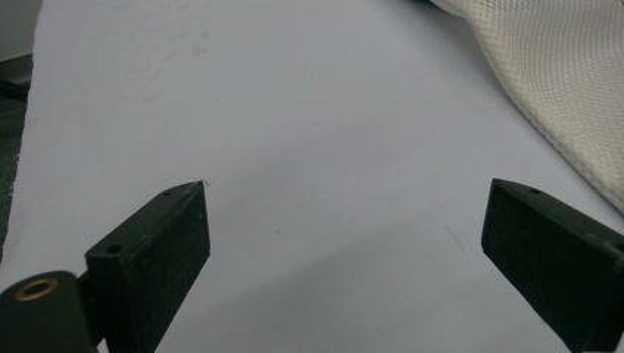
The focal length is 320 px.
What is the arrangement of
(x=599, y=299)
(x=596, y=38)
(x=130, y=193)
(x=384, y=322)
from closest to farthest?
(x=599, y=299) → (x=384, y=322) → (x=130, y=193) → (x=596, y=38)

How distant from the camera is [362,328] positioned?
12.8 centimetres

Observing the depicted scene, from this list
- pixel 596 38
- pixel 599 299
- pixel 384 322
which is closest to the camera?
pixel 599 299

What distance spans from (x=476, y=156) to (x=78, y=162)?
0.741ft

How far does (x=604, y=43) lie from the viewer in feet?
0.671

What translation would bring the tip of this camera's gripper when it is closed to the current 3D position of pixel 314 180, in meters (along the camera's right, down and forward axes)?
(-0.009, -0.006, 0.055)

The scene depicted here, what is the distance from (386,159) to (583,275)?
11.3cm

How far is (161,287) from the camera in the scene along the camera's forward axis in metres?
0.071

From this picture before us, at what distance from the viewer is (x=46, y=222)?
166 mm

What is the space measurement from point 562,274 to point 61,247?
20.0 cm

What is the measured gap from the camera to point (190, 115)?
0.661 feet

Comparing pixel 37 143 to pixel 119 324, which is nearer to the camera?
pixel 119 324

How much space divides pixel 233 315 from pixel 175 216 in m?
0.076

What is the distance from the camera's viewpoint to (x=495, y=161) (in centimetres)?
16.8

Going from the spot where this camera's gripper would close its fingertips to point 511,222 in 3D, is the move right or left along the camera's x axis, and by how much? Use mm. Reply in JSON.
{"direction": "right", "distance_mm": 42}

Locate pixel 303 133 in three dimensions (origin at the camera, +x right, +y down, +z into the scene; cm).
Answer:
(-0.5, -2.5, 18.6)

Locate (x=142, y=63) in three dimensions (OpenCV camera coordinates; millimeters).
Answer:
(-126, -84, 236)

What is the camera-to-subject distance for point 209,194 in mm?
168

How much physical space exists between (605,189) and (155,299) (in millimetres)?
195

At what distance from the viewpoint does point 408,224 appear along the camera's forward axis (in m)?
0.151

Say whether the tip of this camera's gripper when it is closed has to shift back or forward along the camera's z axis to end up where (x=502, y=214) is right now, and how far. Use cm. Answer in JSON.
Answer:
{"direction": "back", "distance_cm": 2.8}

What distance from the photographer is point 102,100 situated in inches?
8.51

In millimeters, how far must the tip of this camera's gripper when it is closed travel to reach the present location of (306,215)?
47

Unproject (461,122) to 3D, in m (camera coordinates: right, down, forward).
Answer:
(0.086, -0.031, 0.183)

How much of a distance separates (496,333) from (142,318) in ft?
0.415

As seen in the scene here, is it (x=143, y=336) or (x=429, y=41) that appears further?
(x=429, y=41)

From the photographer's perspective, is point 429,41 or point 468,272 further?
point 429,41
